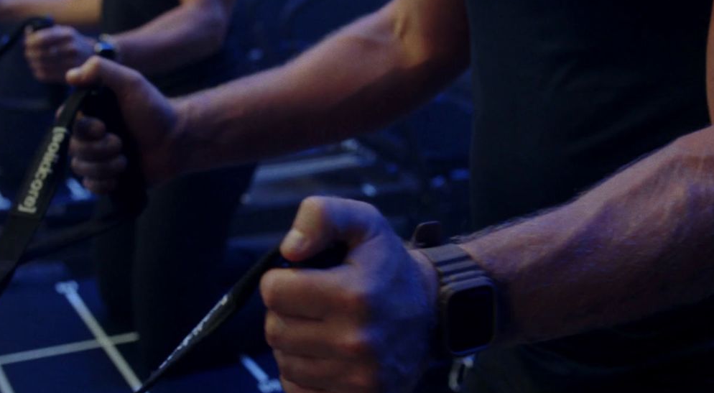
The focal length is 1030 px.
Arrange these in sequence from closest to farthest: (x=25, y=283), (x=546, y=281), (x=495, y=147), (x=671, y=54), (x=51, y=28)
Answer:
(x=546, y=281)
(x=671, y=54)
(x=495, y=147)
(x=51, y=28)
(x=25, y=283)

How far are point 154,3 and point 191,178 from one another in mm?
498

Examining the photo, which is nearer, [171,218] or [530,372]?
[530,372]

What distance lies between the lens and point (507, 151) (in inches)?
55.1

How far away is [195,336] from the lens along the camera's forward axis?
975 millimetres

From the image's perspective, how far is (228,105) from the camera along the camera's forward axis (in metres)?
1.49

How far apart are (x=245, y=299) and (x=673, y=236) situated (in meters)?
0.40

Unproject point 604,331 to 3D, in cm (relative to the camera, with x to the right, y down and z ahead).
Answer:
(31, 17, 131)

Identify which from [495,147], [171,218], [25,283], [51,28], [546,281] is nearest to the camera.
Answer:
[546,281]

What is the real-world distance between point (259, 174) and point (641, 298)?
4167 mm

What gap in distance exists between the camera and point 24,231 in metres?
1.34

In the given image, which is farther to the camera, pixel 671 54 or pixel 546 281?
pixel 671 54

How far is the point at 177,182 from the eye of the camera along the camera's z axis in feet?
8.75

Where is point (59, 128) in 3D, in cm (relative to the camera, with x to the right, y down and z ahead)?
(-40, -9, 137)

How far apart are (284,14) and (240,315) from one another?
260 centimetres

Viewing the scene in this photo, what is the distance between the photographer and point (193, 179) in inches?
105

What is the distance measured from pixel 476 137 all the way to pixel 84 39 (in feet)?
3.47

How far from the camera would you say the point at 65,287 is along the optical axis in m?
3.39

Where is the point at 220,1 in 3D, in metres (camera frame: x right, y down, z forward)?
(-0.36, -0.51, 2.67)

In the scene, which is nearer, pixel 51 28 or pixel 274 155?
pixel 274 155

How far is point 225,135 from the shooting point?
1.47 m

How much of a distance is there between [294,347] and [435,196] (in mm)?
3362

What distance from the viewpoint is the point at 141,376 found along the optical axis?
2.82m
